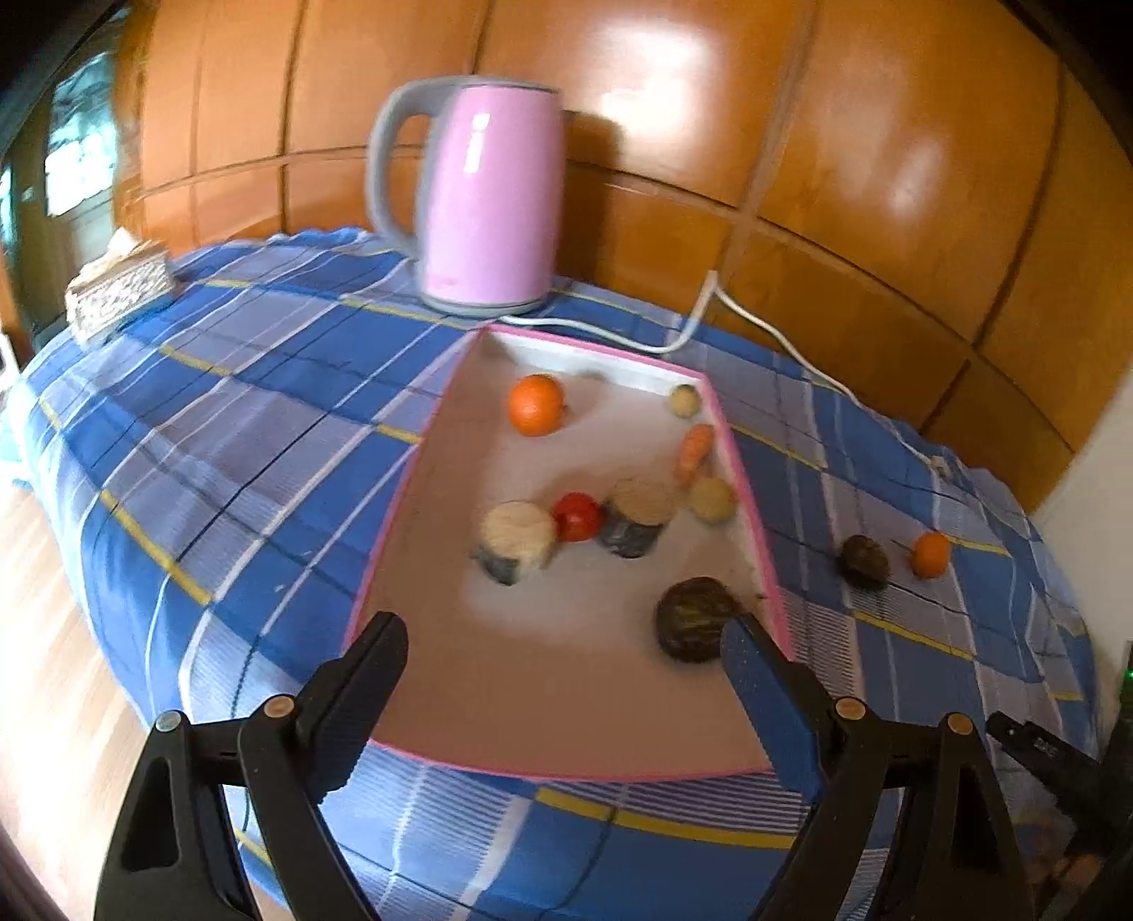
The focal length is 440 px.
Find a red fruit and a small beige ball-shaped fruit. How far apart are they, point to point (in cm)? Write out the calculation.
Red fruit: at (576, 513), depth ≈ 21.4 cm
Small beige ball-shaped fruit: at (709, 496), depth ≈ 25.1 cm
Gap across the image ≈ 8.2 cm
Depth gap = 25.1 − 21.4 = 3.7 cm
Straight-line distance = √(gap across the image² + depth gap²) = √(8.2² + 3.7²) = 9.0 cm
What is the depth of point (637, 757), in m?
0.156
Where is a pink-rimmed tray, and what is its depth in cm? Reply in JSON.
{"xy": [544, 676], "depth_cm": 17.5}
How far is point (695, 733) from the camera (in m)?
0.166
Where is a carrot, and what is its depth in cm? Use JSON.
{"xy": [698, 439], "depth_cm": 28.8}
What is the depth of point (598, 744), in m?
0.157
